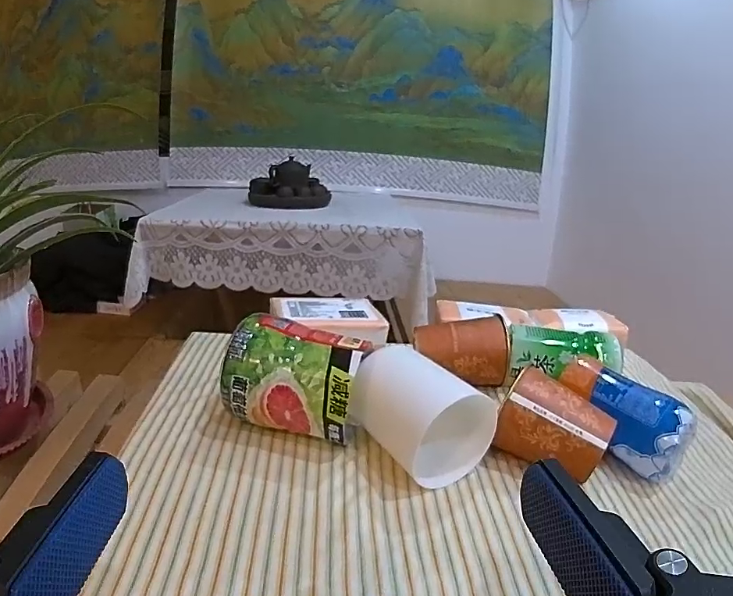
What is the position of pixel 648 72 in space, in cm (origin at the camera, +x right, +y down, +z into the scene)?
(89.3, -70.4, 119.4)

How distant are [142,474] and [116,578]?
3.70 inches

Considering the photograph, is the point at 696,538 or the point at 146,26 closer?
the point at 696,538

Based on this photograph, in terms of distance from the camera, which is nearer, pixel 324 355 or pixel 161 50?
pixel 324 355

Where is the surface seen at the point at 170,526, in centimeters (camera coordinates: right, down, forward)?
(-11.7, 13.9, 25.0)

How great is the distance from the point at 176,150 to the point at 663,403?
1784 mm

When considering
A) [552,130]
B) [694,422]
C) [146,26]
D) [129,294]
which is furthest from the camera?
[552,130]

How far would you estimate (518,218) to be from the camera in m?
1.878

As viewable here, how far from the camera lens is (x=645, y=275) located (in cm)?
128.7

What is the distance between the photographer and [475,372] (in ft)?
1.431

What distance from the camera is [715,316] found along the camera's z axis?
0.970 m

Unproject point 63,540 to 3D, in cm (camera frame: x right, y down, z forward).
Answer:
(-5.7, 4.6, 6.9)

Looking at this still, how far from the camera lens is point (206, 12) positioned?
1507 millimetres

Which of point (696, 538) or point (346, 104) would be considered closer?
point (696, 538)

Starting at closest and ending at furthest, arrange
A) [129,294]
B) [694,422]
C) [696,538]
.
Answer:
1. [696,538]
2. [694,422]
3. [129,294]

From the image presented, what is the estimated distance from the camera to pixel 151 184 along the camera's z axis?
1.693 metres

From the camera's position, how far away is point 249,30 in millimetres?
1554

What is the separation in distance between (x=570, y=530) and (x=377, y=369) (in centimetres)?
26.2

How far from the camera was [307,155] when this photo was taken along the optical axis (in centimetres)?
174.1

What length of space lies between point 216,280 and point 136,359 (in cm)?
27.8

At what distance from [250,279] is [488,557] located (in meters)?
0.986

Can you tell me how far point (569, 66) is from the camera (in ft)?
5.494

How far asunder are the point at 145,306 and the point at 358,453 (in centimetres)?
126.0
